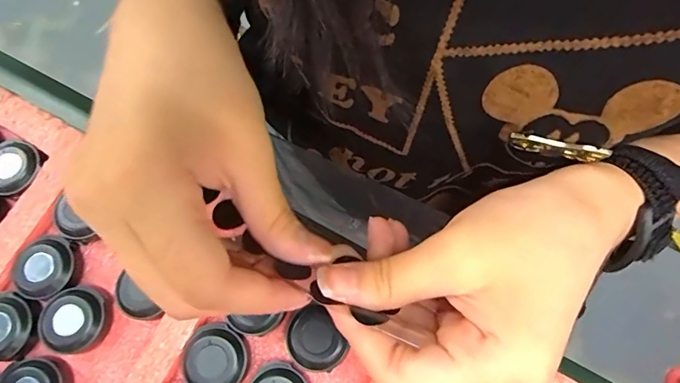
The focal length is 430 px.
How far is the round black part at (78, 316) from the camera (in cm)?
20.2
